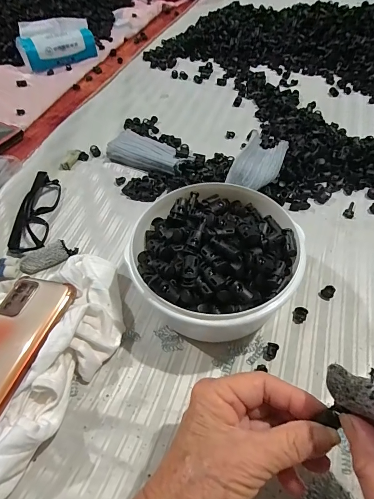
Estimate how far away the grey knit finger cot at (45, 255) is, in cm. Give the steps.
Edge pixels: (21, 271), (78, 248)
Actual size ≈ 7.2 cm
Apparent size = √((78 − 21)² + (271 − 248)²) = 61 px
Focal length ≈ 320 px
Depth = focal length × actual size / apparent size = 320 × 7.2 / 61 = 37.8 cm
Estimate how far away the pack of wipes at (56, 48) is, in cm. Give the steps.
Edge pixels: (17, 49), (94, 39)
Actual size ≈ 17.8 cm
Apparent size = √((94 − 17)² + (49 − 39)²) = 78 px
Depth = focal length × actual size / apparent size = 320 × 17.8 / 78 = 73.0 cm
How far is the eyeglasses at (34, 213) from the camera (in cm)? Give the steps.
Edge pixels: (45, 171), (17, 256)
Actual size ≈ 11.6 cm
Apparent size = √((45 − 17)² + (256 − 171)²) = 89 px
Depth = focal length × actual size / apparent size = 320 × 11.6 / 89 = 41.7 cm
